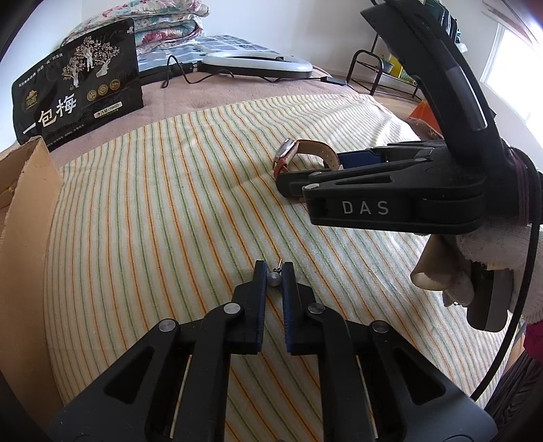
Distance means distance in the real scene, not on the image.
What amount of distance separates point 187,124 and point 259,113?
0.291 ft

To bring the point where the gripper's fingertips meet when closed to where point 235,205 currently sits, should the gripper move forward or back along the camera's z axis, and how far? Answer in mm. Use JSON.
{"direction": "forward", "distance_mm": 23}

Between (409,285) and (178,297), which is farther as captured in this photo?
(409,285)

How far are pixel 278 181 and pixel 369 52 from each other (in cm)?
186.8

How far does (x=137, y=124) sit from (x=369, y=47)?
2.391 m

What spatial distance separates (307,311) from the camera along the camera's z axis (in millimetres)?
73

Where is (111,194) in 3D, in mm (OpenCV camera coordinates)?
(-139, -17, 141)

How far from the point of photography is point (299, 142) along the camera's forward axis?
0.175 meters

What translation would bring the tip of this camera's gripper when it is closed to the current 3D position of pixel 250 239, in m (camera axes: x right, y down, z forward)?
(-0.014, -0.018, 0.009)

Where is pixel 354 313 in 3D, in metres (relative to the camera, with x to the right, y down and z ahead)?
(0.053, 0.065, 0.118)

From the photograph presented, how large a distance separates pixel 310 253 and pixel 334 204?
58mm

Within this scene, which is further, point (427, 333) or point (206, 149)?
point (206, 149)

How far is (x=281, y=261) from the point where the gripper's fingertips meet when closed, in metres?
0.008

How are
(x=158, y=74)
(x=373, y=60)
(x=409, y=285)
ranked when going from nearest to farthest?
1. (x=409, y=285)
2. (x=158, y=74)
3. (x=373, y=60)

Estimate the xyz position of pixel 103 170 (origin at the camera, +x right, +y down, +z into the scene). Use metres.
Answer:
(-0.169, -0.043, 0.155)

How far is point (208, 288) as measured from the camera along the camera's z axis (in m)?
0.115

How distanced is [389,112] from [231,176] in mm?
384

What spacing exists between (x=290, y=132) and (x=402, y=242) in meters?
0.161

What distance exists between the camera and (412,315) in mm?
119

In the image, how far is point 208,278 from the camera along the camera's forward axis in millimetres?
118

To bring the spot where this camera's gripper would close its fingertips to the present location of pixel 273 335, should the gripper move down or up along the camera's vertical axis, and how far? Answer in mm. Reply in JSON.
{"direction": "down", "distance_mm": 34}

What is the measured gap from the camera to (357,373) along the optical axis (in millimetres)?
40

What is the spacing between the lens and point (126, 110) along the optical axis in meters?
0.227

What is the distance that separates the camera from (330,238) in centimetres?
14.9

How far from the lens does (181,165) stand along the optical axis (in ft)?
0.561

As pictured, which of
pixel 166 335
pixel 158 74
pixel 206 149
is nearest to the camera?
pixel 166 335

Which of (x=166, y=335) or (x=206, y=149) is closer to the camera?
(x=166, y=335)
